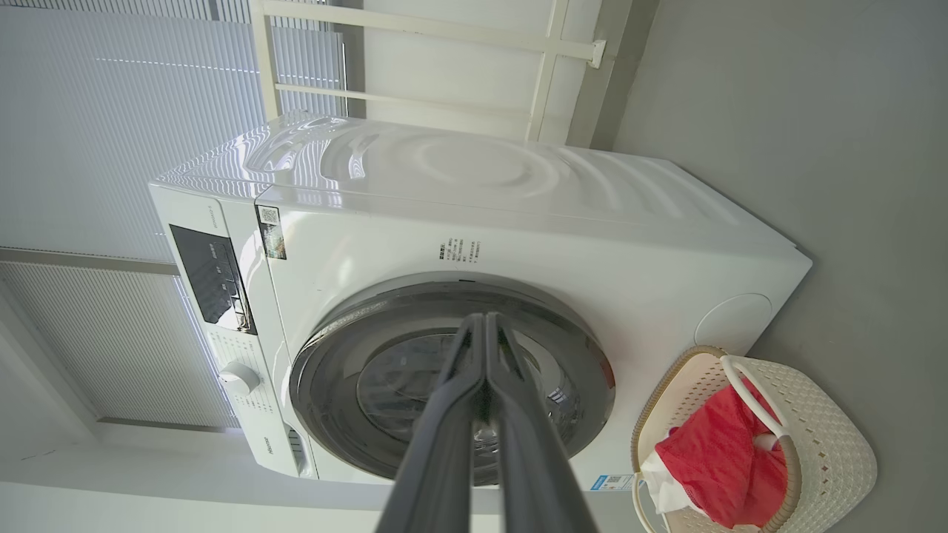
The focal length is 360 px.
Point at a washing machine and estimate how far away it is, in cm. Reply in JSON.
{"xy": [360, 230], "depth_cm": 41.1}
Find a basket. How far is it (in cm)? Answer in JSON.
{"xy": [827, 452], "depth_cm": 34.5}
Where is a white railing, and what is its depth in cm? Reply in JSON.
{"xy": [548, 43], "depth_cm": 108.3}
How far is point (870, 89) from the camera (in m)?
0.412
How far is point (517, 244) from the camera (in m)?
0.425
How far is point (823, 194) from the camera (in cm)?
47.0
